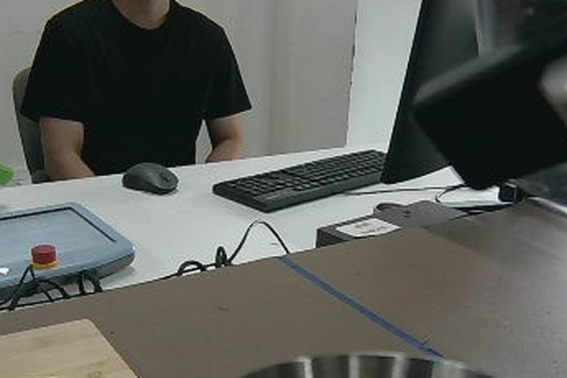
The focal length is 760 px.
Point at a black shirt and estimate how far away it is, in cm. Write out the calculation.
Location: (142, 87)
Endpoints: (55, 16), (197, 132)
Size in pixels = sqrt((197 - 55)^2 + (132 - 16)^2) = 183 px
Physical size: about 40.3 cm
Depth = focal length * physical size / size in pixels = 760 * 40.3 / 183 = 167.4 cm
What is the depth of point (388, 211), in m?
1.097
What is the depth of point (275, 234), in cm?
115.0
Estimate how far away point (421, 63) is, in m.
0.909
